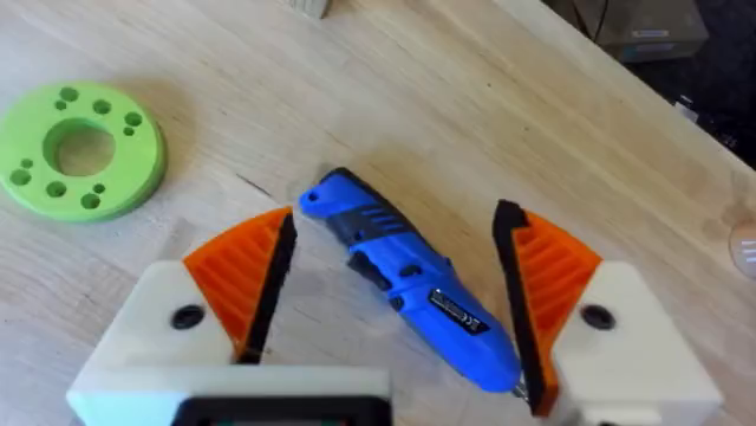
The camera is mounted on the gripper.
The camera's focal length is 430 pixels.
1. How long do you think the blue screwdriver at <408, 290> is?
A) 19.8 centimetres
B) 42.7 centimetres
A
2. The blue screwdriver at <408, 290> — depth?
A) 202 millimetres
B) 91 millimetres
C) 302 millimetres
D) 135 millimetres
C
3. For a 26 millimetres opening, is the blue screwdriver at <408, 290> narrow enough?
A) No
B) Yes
A
